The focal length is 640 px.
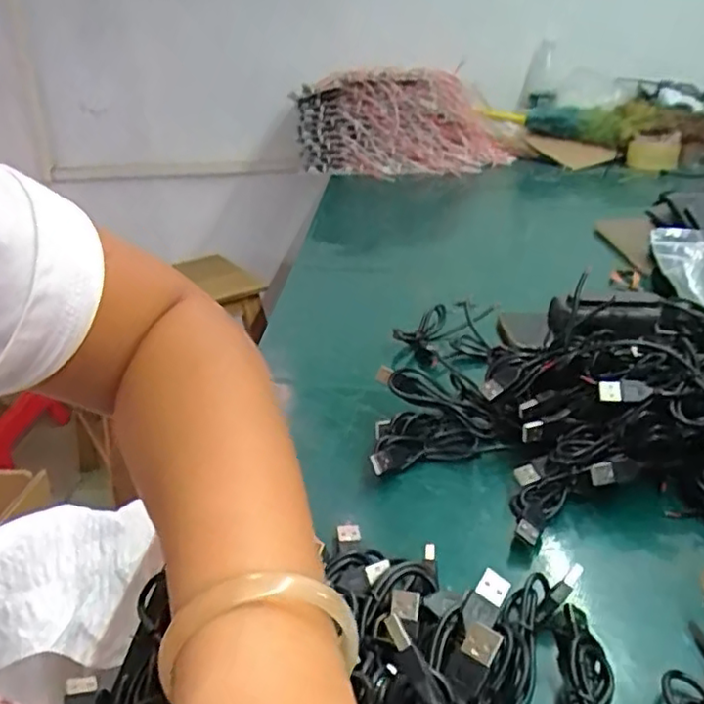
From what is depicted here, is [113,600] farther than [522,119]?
No

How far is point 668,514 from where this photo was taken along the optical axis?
15.27 inches

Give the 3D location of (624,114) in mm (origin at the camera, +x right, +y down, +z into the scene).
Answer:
(586, -510, 1381)

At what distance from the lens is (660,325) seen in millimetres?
462

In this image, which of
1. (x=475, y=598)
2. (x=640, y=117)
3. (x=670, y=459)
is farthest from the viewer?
(x=640, y=117)

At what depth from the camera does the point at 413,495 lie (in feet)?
1.34

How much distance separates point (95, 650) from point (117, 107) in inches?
47.74

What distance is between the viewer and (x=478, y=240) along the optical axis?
4.015 ft

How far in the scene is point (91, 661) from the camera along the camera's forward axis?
1.932 ft

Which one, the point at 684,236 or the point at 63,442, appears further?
the point at 63,442

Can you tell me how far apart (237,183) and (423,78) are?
457 millimetres

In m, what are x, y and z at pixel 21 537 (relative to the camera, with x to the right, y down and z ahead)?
(-0.319, 0.179, 0.619)

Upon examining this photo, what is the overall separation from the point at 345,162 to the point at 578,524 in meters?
1.01

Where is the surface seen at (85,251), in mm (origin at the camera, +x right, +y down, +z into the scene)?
(-109, -41, 262)

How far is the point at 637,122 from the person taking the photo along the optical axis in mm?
1388

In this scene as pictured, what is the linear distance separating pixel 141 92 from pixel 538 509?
1353 mm

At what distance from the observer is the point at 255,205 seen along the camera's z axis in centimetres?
142.3

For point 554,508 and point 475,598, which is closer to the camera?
point 475,598

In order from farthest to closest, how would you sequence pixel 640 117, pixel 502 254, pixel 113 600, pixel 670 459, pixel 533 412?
1. pixel 640 117
2. pixel 502 254
3. pixel 113 600
4. pixel 533 412
5. pixel 670 459

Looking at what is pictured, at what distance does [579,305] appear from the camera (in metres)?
0.60

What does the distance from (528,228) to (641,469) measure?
31.83 inches

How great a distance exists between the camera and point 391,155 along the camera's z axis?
50.16 inches
